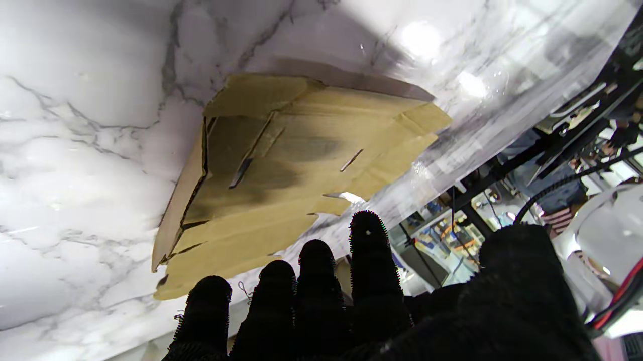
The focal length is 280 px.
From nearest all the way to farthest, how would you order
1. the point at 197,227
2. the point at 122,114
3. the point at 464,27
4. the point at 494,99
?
the point at 122,114 → the point at 464,27 → the point at 197,227 → the point at 494,99

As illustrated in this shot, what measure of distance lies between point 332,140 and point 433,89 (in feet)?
0.299

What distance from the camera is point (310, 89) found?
0.128 meters

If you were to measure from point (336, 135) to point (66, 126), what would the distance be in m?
0.133

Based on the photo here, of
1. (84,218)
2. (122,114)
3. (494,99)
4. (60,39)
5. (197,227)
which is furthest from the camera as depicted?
(494,99)

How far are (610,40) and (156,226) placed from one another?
1.986 ft

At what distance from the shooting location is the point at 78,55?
0.074 meters

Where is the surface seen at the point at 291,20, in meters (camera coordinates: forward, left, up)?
(0.098, 0.009, 0.059)

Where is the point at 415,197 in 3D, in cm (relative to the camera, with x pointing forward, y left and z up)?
(61.2, -22.3, -3.1)

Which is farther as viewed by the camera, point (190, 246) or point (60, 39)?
point (190, 246)

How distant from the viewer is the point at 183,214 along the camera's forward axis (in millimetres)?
148

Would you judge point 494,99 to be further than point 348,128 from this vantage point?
Yes

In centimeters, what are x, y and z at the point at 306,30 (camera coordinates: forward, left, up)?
(10.5, 0.3, 5.9)

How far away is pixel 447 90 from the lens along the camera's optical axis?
22.4cm

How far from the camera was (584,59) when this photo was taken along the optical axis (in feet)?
1.282

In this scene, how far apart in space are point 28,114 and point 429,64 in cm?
19.2

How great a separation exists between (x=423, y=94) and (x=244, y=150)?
14.2 cm

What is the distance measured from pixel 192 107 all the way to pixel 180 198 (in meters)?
0.056

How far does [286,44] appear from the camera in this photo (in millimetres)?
106

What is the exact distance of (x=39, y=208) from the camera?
0.109 m

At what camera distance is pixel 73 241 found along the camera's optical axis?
13.7cm

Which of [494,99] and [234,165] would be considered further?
[494,99]

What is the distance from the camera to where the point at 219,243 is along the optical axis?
230mm
